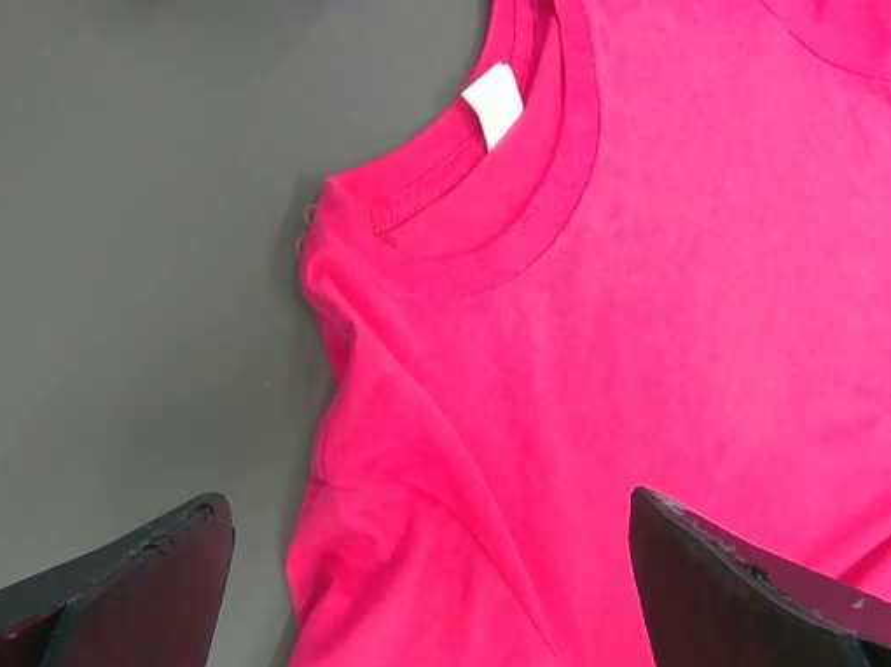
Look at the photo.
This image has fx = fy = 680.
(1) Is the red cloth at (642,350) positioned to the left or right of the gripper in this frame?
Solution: right
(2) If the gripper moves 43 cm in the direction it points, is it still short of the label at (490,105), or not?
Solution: No
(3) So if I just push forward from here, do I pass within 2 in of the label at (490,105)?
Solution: Yes
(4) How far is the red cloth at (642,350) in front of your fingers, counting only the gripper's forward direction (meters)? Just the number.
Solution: 0.146
